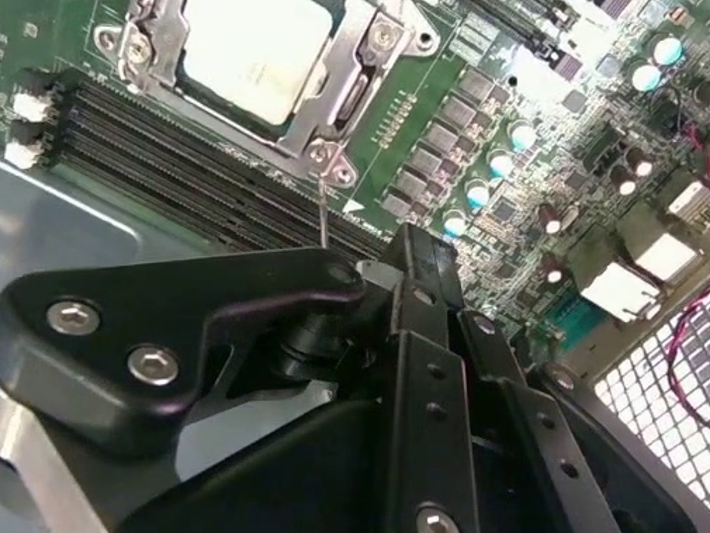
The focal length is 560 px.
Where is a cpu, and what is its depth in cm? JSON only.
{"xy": [252, 37], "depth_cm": 18.1}
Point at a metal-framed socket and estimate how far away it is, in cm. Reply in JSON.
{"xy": [340, 85], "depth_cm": 18.8}
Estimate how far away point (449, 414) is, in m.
0.09
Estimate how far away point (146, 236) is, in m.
0.23
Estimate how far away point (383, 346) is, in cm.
10.6
